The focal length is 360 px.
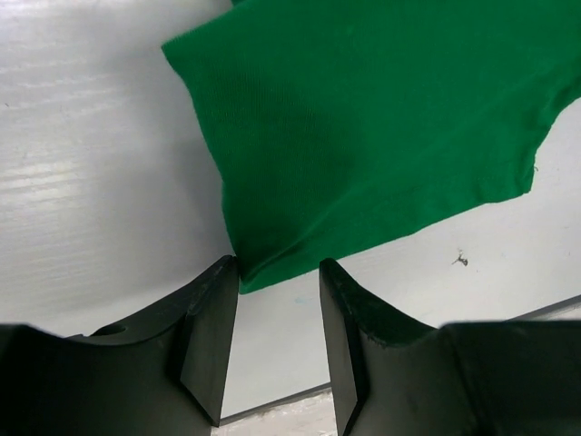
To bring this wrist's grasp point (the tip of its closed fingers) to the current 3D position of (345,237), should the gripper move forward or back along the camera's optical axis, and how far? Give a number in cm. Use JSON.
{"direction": "forward", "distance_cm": 2.2}

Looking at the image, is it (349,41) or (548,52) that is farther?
(548,52)

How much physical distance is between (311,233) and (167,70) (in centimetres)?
8.7

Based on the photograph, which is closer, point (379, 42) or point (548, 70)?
point (379, 42)

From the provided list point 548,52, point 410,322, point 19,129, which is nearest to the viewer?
point 410,322

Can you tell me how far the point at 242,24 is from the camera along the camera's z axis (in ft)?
0.372

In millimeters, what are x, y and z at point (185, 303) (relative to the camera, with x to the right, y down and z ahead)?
(-28, 21, 92)

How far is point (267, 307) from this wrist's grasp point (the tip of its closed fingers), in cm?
4.2

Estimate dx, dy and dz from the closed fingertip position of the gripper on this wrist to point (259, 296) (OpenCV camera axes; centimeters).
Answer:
(-1.1, 2.0, 2.7)

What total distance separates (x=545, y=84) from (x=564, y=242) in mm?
131

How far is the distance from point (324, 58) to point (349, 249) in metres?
0.089

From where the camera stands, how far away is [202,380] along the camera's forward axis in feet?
0.289

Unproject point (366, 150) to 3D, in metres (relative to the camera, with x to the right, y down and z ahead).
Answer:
(0.030, -0.029, 0.144)

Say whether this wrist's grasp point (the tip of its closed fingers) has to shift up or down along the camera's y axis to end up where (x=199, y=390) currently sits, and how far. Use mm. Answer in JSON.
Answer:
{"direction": "down", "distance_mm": 24}

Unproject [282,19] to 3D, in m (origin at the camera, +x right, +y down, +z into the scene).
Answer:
(-0.003, -0.066, 0.115)

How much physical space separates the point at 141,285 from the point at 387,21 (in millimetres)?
142

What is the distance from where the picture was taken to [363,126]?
140 mm

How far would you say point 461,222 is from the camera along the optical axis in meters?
0.200

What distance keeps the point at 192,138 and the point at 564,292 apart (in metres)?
0.297

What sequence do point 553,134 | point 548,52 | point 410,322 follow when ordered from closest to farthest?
point 410,322
point 548,52
point 553,134

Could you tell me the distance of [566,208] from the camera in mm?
226

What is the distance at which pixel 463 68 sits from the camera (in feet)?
0.469

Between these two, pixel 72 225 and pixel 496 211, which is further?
pixel 496 211

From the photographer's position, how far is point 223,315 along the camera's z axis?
0.374ft

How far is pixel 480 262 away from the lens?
0.728 feet

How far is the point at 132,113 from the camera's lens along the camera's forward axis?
0.399 ft

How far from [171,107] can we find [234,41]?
32 mm
